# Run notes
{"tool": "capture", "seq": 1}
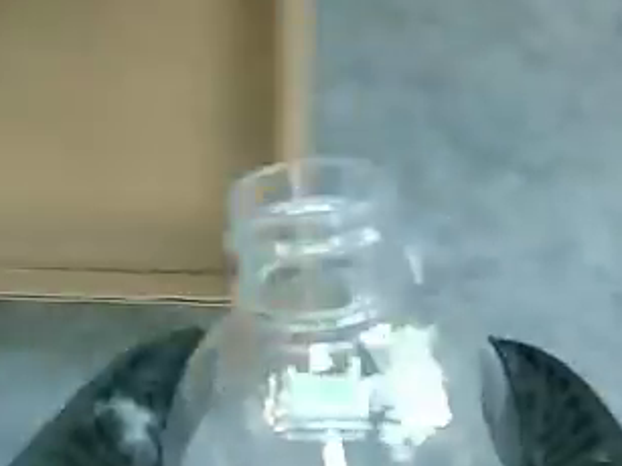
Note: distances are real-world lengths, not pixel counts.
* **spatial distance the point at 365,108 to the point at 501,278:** 65 mm
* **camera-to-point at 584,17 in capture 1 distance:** 263 mm
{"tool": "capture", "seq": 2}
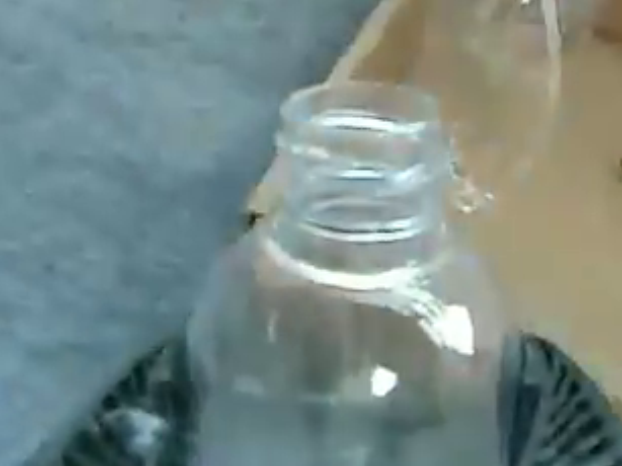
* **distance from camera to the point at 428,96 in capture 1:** 266 mm
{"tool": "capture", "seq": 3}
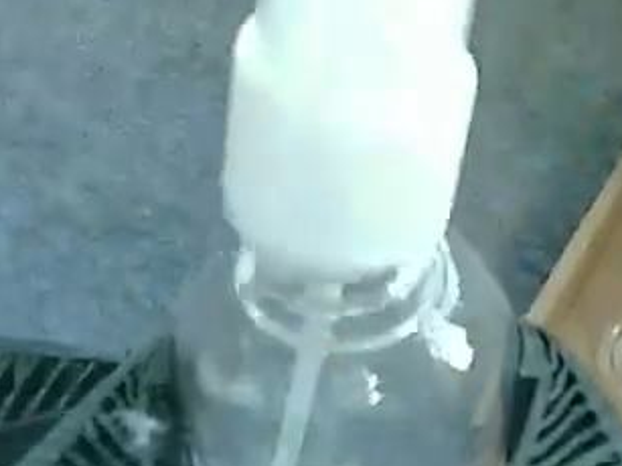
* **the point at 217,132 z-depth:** 368 mm
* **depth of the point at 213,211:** 348 mm
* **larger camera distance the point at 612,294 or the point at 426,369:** the point at 612,294
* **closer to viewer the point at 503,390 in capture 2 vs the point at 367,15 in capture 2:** the point at 503,390 in capture 2
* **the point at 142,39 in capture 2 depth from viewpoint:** 303 mm
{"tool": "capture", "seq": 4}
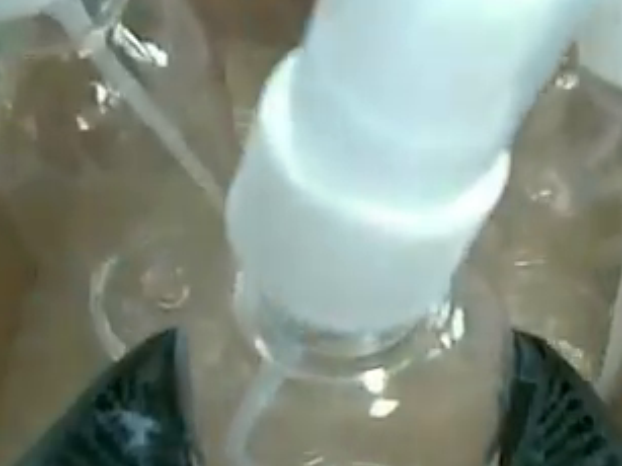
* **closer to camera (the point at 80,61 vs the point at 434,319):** the point at 434,319
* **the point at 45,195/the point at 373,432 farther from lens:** the point at 45,195
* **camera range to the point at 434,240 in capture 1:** 268 mm
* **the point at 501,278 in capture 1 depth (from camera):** 268 mm
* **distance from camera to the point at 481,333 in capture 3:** 110 mm
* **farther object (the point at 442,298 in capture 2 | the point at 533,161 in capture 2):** the point at 533,161 in capture 2
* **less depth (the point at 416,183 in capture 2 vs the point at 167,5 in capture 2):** the point at 416,183 in capture 2
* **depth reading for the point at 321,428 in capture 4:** 107 mm
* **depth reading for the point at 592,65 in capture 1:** 264 mm
